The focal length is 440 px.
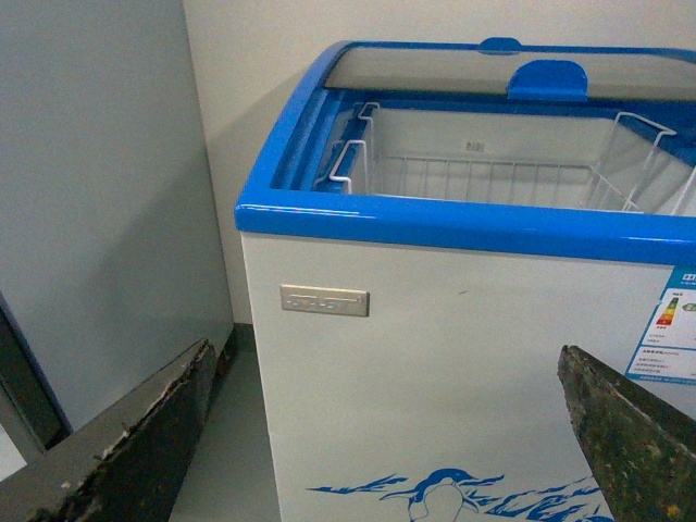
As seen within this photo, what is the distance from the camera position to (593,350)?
1.123 feet

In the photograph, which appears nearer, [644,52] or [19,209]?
[19,209]

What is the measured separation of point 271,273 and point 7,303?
36.0 centimetres

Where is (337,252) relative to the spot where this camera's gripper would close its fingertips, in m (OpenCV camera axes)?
(-0.016, -0.032, 0.226)

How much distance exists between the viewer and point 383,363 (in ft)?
1.246

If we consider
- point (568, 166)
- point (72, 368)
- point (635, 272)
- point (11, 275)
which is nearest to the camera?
point (635, 272)

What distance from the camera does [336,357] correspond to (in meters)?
0.384

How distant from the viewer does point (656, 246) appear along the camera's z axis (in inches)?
11.25

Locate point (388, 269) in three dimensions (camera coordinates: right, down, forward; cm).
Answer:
(3.1, 0.1, 32.8)

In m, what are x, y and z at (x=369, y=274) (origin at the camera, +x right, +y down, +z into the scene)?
(0.016, 0.005, 0.333)

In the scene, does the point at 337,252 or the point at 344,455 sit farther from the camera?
the point at 344,455

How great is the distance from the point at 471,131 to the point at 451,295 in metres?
0.535

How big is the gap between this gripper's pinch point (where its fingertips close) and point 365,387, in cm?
31.0

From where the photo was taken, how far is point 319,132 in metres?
0.446

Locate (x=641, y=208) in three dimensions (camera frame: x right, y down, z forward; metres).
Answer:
(0.421, -0.085, 0.617)

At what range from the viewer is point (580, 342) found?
339 mm

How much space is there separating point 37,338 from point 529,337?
1.860ft

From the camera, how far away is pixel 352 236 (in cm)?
31.5

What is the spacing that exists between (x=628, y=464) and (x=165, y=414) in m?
0.085

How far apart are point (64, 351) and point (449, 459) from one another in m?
0.514

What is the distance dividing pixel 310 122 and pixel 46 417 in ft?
1.679

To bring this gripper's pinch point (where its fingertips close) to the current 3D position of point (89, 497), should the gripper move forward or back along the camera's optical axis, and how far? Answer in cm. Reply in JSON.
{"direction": "back", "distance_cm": 4.3}

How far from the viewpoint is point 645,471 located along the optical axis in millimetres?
75

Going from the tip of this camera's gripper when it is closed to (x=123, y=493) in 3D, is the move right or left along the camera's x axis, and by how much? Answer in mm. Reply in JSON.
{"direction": "left", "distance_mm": 44}

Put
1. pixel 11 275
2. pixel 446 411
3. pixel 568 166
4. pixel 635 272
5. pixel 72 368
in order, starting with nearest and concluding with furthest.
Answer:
pixel 635 272 → pixel 446 411 → pixel 11 275 → pixel 72 368 → pixel 568 166

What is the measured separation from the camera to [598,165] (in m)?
0.760
